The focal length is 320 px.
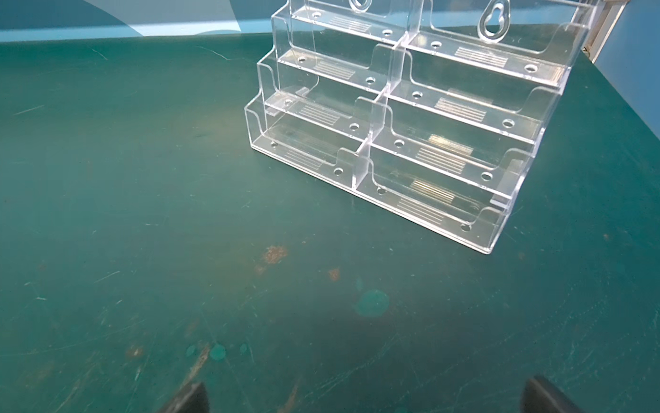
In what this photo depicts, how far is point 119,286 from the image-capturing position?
0.202 meters

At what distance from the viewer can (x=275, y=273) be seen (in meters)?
0.200

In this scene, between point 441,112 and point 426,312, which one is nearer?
point 426,312

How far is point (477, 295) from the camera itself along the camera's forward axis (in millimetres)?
180

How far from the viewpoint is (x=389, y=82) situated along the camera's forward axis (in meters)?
0.216

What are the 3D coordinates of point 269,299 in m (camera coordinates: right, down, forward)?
(-0.035, 0.052, 0.189)

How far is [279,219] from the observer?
22.7 centimetres

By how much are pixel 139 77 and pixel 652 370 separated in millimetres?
465

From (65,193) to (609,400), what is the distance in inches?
14.42

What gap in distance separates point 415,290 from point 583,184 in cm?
15.9

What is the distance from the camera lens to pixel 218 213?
23.4 centimetres

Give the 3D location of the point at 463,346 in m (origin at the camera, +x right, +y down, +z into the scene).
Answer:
(0.072, 0.070, 0.163)

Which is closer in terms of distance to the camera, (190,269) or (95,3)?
(190,269)

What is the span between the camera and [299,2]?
0.249 metres

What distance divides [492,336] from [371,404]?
74mm

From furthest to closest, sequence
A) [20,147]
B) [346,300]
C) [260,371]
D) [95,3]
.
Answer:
[95,3], [20,147], [346,300], [260,371]

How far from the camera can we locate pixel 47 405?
163 mm

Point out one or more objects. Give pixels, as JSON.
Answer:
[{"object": "clear acrylic tiered stand", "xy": [408, 100]}]
